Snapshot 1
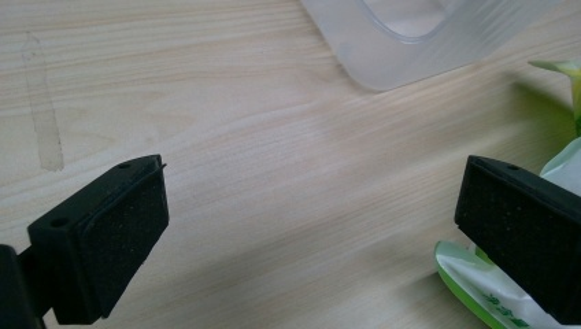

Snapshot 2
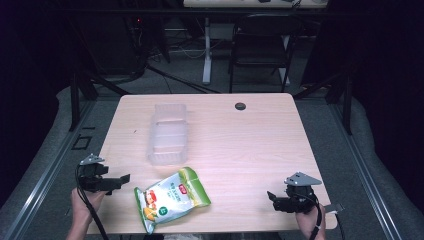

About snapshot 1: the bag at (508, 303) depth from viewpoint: 12 centimeters
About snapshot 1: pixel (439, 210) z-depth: 17 centimeters
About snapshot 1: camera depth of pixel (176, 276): 13 centimeters
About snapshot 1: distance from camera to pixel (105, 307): 6 centimeters
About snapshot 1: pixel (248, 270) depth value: 14 centimeters
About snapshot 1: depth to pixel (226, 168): 16 centimeters
